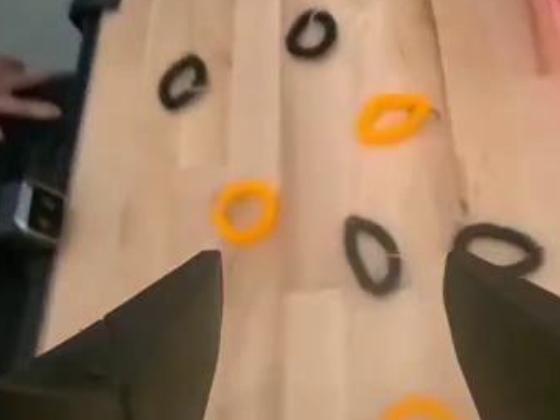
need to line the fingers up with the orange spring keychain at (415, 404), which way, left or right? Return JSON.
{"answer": "right"}

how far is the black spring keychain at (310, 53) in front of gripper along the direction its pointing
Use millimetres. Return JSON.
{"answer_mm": 389}

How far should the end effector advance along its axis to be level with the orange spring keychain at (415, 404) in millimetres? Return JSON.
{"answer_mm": 174}

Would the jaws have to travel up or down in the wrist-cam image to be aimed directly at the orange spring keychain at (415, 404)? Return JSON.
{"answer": "down"}

